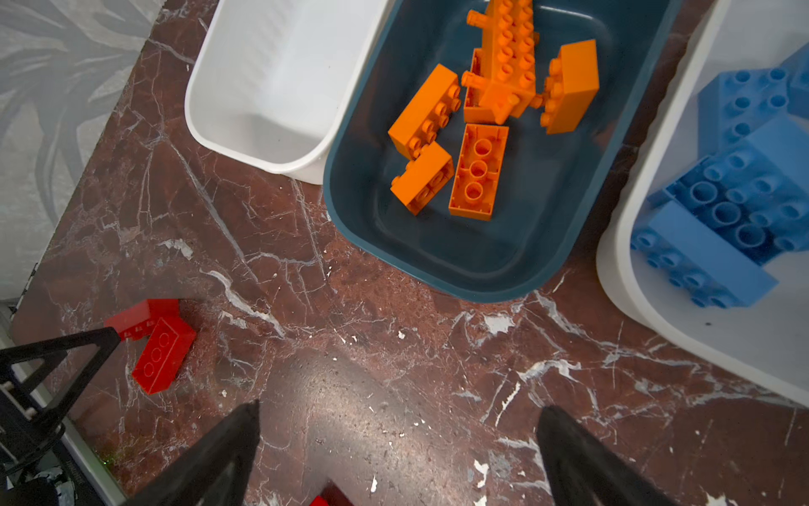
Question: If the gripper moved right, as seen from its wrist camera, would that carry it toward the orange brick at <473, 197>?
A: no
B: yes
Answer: B

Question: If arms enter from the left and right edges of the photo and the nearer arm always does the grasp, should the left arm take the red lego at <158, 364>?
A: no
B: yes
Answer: B

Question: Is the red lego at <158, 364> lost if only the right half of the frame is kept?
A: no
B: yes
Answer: B

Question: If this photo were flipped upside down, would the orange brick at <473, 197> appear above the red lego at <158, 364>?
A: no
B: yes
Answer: A

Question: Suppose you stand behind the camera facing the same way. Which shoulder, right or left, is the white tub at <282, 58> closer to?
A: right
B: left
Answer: B

